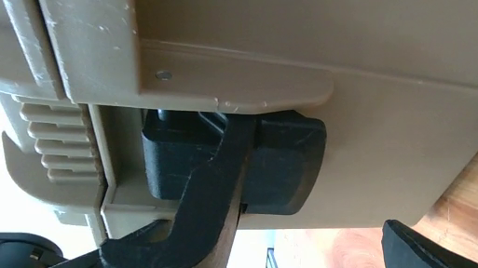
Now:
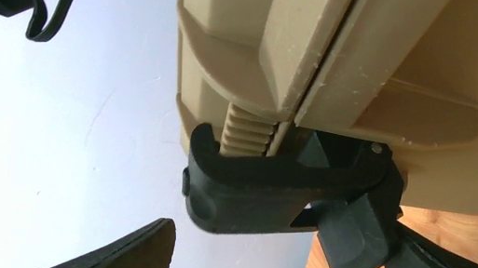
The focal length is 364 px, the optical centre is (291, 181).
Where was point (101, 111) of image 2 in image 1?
hidden
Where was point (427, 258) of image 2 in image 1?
on the gripper
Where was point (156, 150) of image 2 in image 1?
hidden
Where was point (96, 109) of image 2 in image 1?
hidden
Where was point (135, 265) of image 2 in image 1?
on the gripper
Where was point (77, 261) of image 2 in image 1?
on the gripper
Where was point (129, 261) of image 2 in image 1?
on the gripper
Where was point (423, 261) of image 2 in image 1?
on the gripper
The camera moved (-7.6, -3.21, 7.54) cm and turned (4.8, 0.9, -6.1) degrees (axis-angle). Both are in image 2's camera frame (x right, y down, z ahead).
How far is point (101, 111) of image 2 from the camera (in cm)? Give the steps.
Match in image 1: hidden, so can't triangulate
Depth by eye ≈ 61.0 cm
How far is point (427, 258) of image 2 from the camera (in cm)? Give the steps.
Match in image 1: it moves with the camera, so can't triangulate
Depth by eye ≈ 10.2 cm
